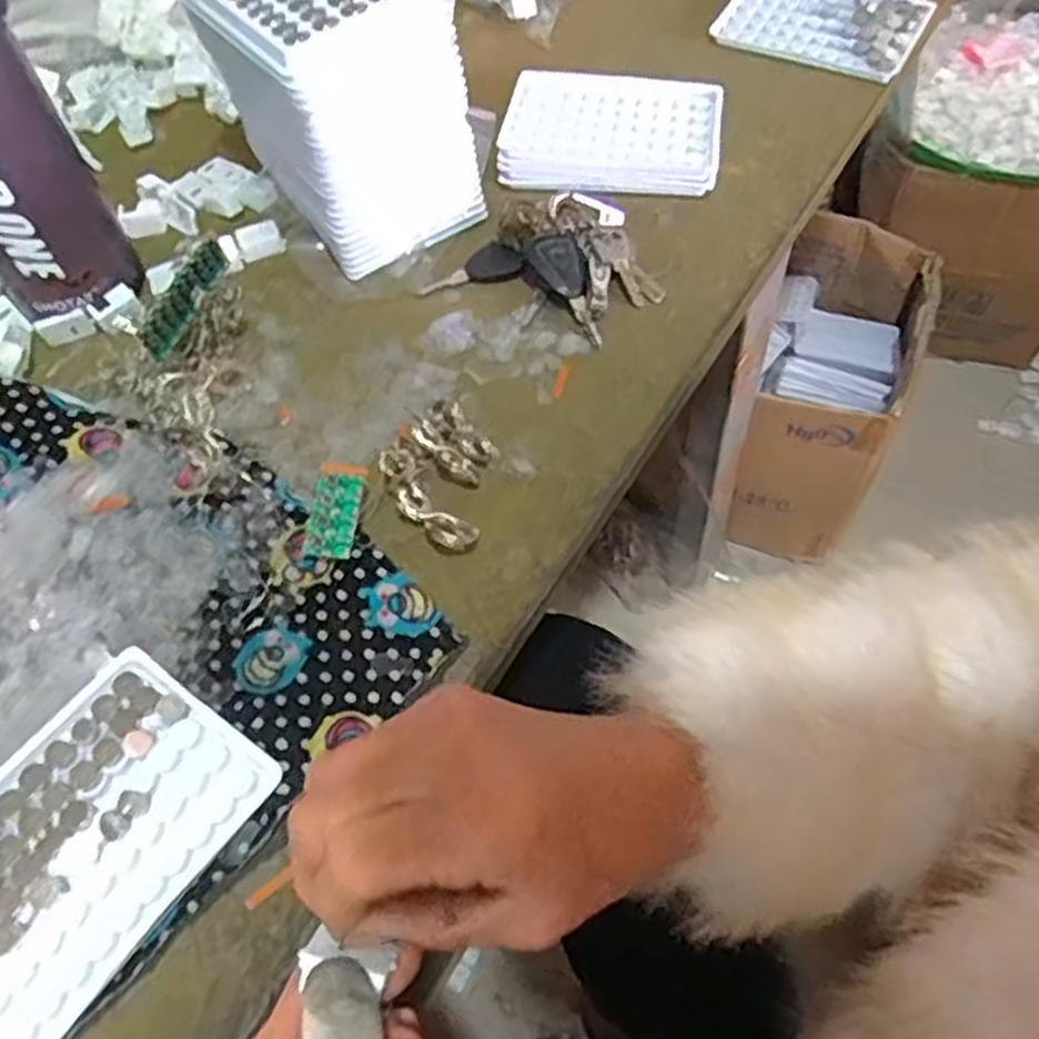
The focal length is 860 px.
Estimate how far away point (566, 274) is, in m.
0.46
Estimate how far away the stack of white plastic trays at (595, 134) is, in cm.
53.3
